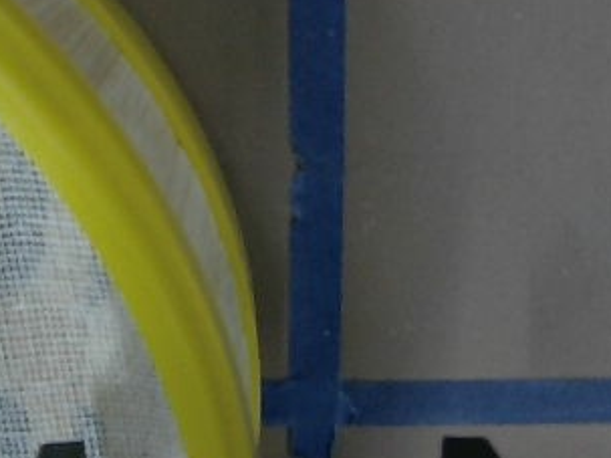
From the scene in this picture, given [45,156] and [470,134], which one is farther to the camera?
[470,134]

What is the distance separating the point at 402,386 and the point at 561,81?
6.5 centimetres

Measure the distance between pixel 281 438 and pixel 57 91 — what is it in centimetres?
10.6

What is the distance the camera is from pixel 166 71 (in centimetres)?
15.6

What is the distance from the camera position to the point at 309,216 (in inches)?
6.83

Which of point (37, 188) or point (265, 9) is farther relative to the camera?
point (265, 9)

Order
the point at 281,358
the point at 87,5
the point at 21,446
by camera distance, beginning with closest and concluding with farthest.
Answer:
the point at 87,5 → the point at 21,446 → the point at 281,358

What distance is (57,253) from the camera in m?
0.14

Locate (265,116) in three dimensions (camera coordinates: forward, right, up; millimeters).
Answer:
(166, -7, 20)

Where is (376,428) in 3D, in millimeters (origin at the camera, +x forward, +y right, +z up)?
(190, 13, -39)

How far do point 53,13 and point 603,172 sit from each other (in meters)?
0.11

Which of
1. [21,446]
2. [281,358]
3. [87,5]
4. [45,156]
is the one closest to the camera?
[45,156]

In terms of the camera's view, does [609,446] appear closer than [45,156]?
No

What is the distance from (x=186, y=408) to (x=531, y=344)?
92 millimetres

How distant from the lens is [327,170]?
170mm

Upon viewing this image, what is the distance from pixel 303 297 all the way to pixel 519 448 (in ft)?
0.18

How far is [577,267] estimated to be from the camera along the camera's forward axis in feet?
0.59

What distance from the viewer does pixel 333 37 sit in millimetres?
162

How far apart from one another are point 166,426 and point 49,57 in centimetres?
7.0

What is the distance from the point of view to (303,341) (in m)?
0.18

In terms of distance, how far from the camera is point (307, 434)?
0.19 metres

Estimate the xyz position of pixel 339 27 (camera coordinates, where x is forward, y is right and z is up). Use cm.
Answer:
(16.1, 0.6, 3.5)

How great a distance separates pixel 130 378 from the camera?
0.15 metres
